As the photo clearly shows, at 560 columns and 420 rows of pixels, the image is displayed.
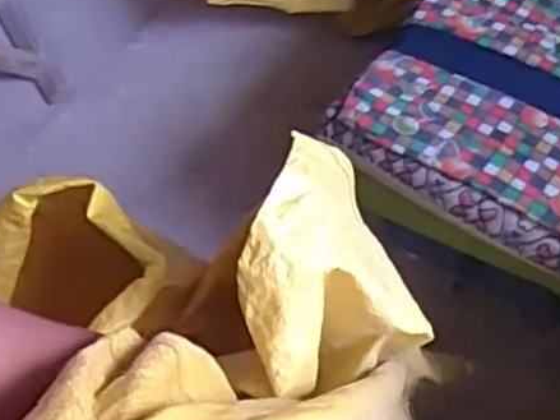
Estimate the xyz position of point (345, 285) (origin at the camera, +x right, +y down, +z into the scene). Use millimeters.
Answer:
(40, 44, 466)

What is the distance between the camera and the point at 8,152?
1.293 meters

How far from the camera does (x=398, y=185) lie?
0.714 m

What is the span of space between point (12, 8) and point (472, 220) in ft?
3.057

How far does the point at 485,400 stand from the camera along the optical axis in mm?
881

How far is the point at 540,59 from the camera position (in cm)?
74.7

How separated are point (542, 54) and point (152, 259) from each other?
0.440 meters

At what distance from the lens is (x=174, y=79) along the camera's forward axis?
120.6 cm

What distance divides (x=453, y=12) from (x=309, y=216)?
437 mm

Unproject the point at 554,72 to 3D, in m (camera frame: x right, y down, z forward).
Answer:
(0.272, -0.136, 0.736)

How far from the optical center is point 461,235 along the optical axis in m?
0.708

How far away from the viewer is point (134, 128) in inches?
47.61

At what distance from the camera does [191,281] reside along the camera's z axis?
23.71 inches

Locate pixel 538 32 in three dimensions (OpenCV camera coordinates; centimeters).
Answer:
(26.7, -18.2, 76.4)

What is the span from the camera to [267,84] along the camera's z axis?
1.205 m

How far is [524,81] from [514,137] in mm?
76

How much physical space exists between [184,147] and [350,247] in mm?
758
